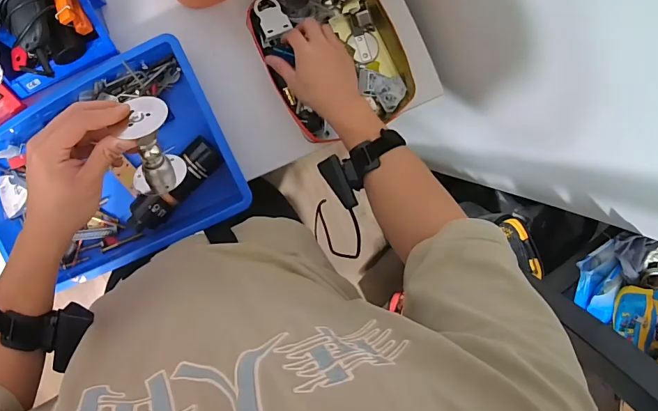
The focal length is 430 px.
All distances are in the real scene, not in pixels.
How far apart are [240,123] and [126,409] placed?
1.707 feet

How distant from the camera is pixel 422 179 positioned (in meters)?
0.477

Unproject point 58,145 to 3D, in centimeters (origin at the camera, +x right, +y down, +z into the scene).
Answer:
(-21.0, -4.6, 28.6)

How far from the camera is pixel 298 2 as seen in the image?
0.608 m

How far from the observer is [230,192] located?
2.041ft

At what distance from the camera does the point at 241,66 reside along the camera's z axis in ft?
2.144

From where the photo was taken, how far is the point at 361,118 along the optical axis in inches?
20.02

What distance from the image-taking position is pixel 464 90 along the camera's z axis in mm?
749

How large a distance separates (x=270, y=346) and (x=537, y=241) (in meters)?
1.175

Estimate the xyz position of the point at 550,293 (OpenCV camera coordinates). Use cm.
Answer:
(28.9, 11.3, 48.9)

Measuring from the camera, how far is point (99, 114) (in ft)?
1.023

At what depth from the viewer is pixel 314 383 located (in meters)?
0.237

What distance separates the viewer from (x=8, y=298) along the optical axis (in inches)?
11.55

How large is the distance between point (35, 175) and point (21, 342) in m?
0.157

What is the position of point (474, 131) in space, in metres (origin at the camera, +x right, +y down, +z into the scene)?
(0.286, -0.134, 0.786)
